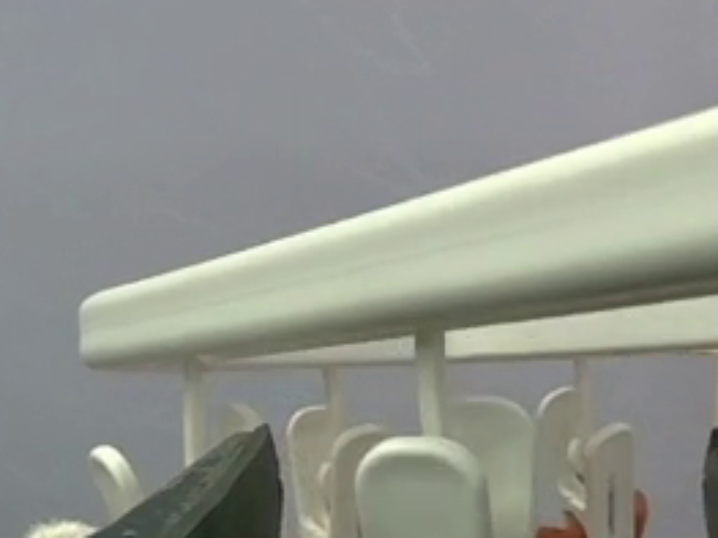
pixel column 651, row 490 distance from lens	30 inches
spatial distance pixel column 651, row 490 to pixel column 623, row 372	3 inches
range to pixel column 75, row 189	27 inches
